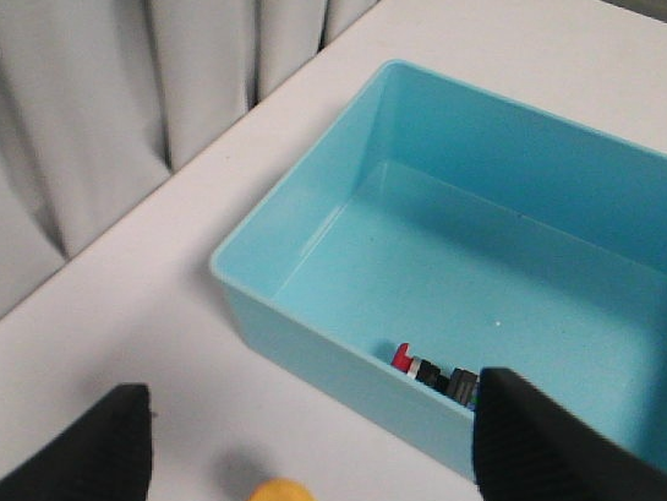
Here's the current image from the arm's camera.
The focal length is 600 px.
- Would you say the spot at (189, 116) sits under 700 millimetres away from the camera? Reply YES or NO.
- YES.
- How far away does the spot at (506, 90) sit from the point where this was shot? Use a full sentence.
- The camera depth at the spot at (506, 90) is 600 millimetres.
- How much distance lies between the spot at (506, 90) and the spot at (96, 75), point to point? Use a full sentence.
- As the crow flies, the spot at (506, 90) to the spot at (96, 75) is 393 millimetres.
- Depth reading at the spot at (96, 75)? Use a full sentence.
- The estimated depth of the spot at (96, 75) from the camera is 384 millimetres.
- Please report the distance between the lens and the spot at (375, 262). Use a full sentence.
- The spot at (375, 262) appears at a camera distance of 471 millimetres.
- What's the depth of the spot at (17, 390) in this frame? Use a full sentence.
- From the lens, the spot at (17, 390) is about 419 millimetres away.
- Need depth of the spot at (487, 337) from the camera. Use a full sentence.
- The distance from the camera to the spot at (487, 337) is 436 millimetres.
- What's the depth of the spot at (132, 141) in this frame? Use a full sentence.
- The camera sees the spot at (132, 141) at a depth of 460 millimetres.
